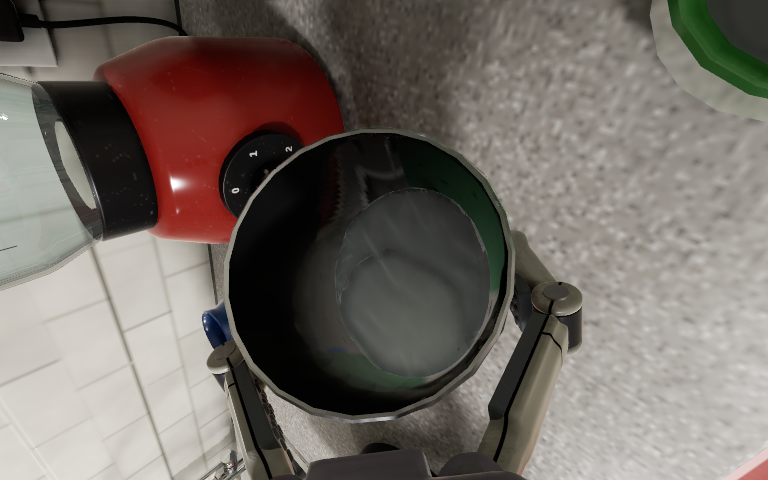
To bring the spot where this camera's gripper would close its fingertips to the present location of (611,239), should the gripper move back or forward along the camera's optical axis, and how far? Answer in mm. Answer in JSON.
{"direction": "forward", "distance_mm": 72}

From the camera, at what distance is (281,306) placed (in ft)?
0.39

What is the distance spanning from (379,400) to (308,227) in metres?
0.06

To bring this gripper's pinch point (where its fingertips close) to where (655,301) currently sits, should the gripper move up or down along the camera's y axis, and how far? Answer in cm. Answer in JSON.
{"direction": "down", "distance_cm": 1.9}

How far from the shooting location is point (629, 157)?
0.601ft

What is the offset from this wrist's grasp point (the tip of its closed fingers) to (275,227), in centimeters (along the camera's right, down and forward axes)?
(-3.6, -1.9, -1.7)

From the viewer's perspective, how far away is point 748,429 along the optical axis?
0.617ft

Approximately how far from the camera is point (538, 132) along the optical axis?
0.21 m

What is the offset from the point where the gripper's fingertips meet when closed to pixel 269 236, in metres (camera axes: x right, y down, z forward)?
(-0.038, -0.017, -0.018)

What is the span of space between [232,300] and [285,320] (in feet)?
0.09

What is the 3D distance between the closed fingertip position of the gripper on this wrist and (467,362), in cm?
4.7

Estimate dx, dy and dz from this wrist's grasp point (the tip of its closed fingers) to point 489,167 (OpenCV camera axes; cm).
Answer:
(6.8, -6.4, 10.5)

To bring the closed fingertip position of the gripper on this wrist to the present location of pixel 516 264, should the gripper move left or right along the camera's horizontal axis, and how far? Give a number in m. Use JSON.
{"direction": "right", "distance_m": 0.038}

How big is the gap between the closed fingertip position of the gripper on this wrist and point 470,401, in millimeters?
241

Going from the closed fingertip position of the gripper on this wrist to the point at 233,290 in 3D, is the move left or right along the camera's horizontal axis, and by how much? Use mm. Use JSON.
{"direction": "left", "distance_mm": 42}

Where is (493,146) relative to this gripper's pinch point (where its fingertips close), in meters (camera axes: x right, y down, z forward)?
(0.069, -0.076, 0.099)

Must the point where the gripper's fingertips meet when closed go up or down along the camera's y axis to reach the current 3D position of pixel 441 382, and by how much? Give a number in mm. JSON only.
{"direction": "down", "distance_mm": 23}

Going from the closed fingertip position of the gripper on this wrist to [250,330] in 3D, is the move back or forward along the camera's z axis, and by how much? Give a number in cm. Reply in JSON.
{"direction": "back", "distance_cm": 3.5}

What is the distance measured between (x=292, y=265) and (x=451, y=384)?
7.5 centimetres

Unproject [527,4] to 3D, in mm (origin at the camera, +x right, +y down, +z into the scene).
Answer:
(78, -128, 190)
